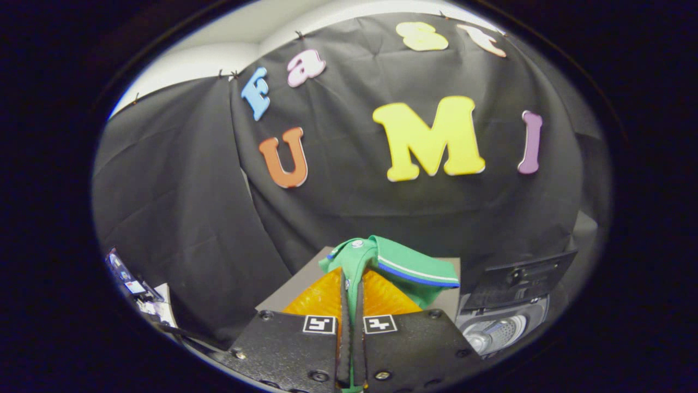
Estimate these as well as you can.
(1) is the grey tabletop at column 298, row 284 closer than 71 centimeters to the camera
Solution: yes
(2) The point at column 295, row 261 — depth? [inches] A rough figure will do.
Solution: 41 inches
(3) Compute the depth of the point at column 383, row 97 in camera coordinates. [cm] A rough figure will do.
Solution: 51 centimeters
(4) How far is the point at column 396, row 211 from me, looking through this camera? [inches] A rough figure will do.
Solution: 27 inches
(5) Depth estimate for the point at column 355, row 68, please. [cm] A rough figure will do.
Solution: 48 centimeters
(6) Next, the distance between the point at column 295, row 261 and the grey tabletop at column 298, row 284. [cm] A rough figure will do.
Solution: 78 centimeters
